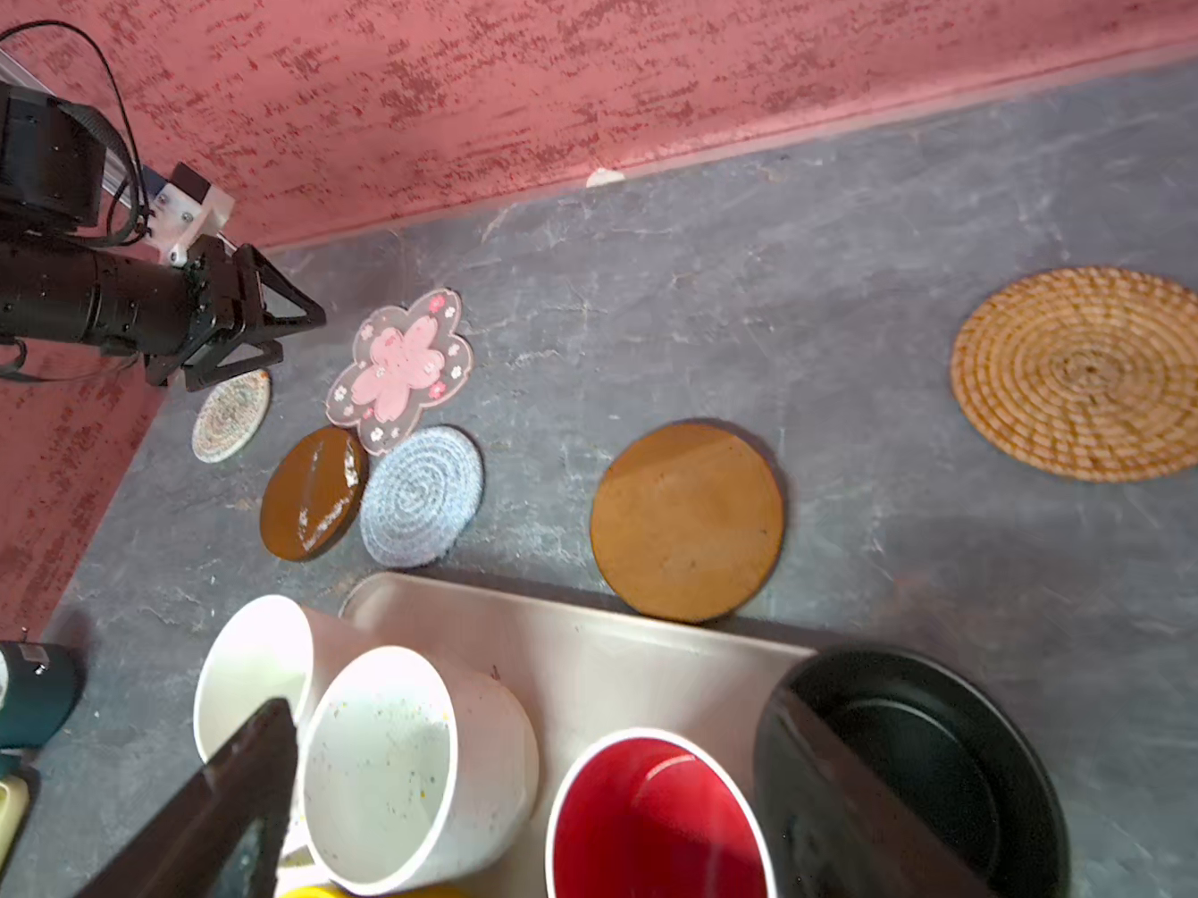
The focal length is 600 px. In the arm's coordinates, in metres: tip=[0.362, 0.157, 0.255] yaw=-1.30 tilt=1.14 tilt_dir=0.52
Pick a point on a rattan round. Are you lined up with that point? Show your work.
Rattan round: at (1105, 373)
Going straight down, the gripper lands at: (778, 813)
Offset right in the image ≈ 0.184 m
Offset up in the image ≈ 0.159 m
Image right, in the arm's axes = (cos(yaw), sin(yaw)) = (cos(-1.30), sin(-1.30)) = (0.267, -0.964)
Image up, in the arm's axes = (-sin(yaw), cos(yaw)) = (0.964, 0.267)
Move = offset right × image right + offset up × image up = 0.184 × (0.267, -0.964) + 0.159 × (0.964, 0.267) = (0.202, -0.135) m
Goal = tip + move = (0.362, 0.157) + (0.202, -0.135) = (0.564, 0.022) m
Length of the move = √(0.202² + (-0.135)²) = 0.243 m
Lined up (within 0.02 m)? 0.243 ≥ 0.02, so no
